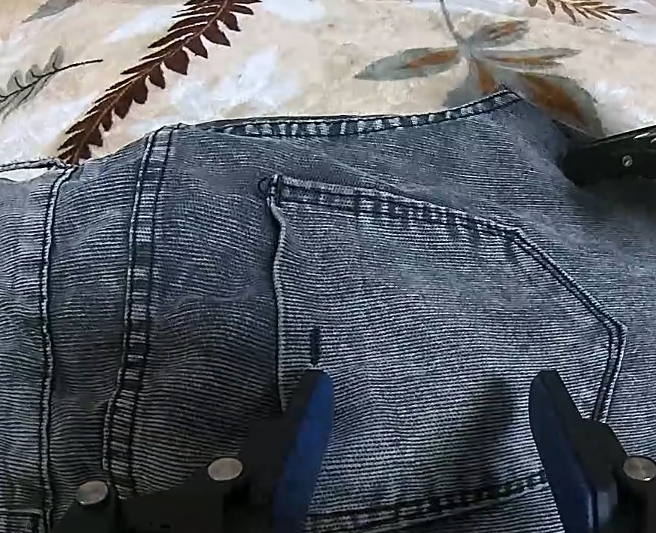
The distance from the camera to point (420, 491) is 4 in.
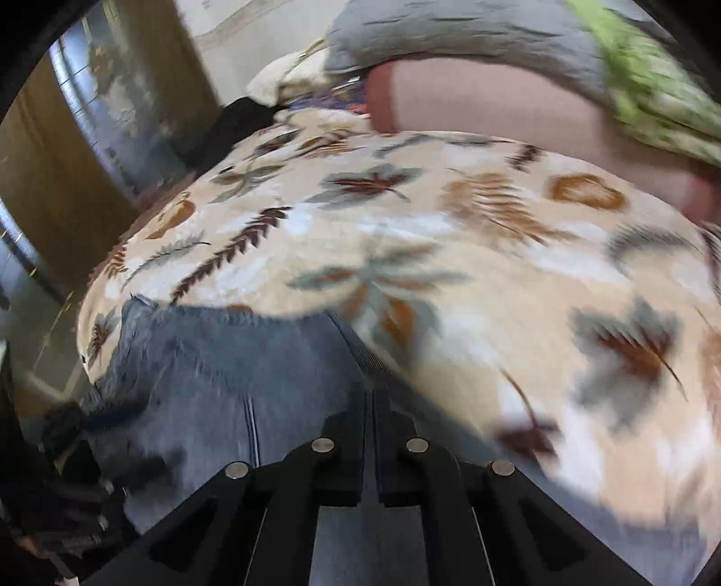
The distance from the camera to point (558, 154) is 13 in.
